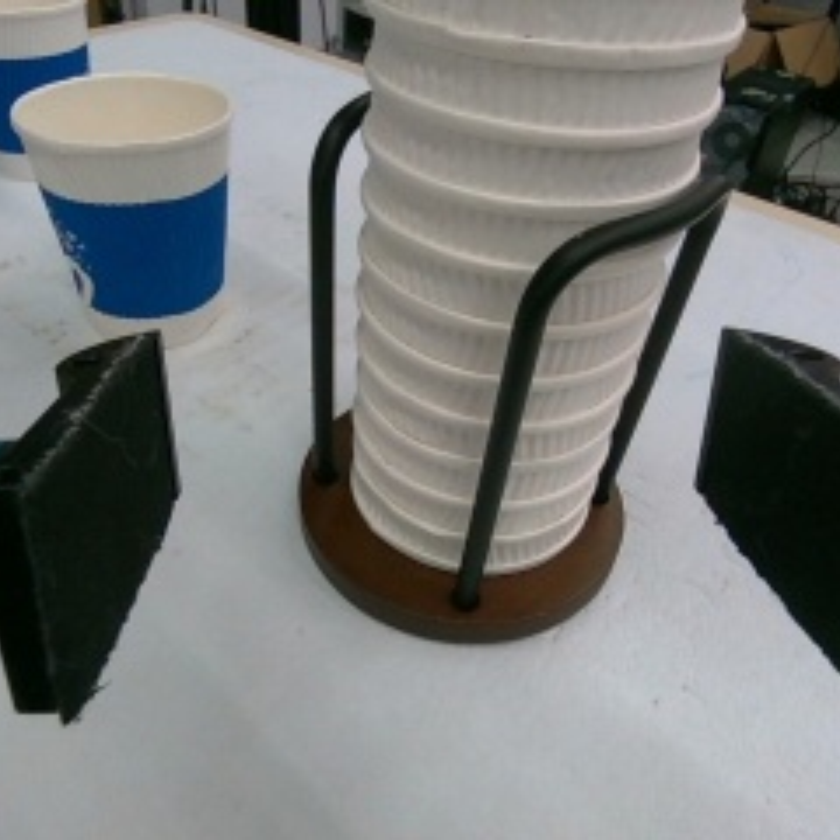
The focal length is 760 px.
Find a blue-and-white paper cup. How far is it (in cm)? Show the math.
Location: (75, 117)
Edges: (47, 206), (226, 211)
Apparent size = sqrt((226 - 47)^2 + (211 - 206)^2) = 179 px
True size ≈ 6.4 cm
Distance = focal length * true size / apparent size = 760 * 6.4 / 179 = 27.2 cm
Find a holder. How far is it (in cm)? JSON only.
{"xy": [421, 600], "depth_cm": 21.5}
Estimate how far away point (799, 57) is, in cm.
216.6
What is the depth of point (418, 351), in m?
0.182
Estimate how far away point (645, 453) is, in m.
0.283
